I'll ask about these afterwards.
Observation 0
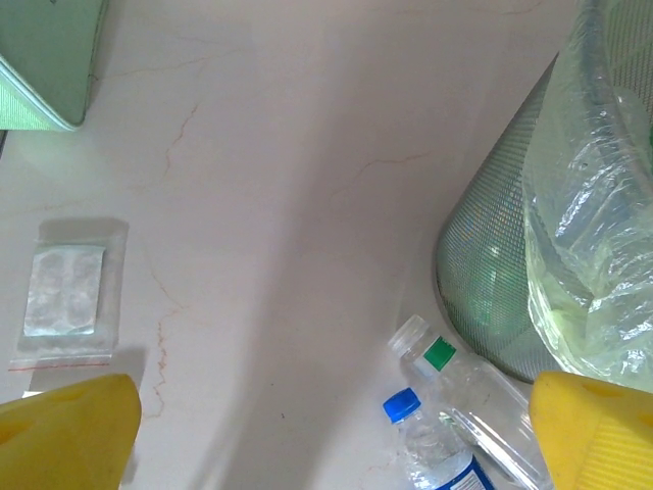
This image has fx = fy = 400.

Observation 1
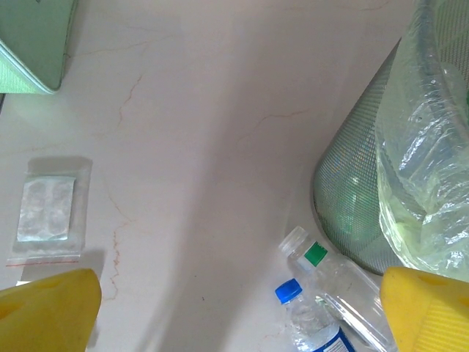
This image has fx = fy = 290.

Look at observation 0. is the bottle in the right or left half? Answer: right
